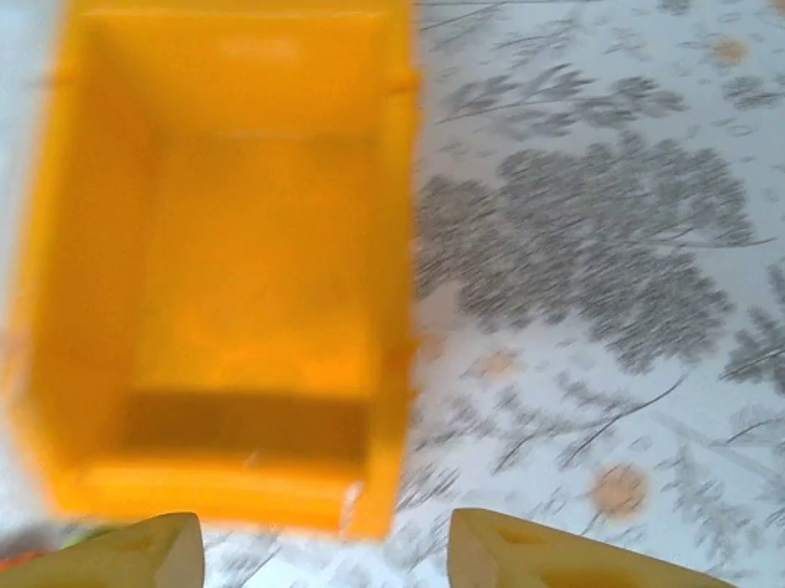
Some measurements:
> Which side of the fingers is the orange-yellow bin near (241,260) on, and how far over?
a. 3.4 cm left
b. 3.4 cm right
a
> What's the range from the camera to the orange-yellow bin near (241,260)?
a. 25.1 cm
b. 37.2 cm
a
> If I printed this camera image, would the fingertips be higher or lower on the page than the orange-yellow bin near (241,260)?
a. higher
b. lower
b
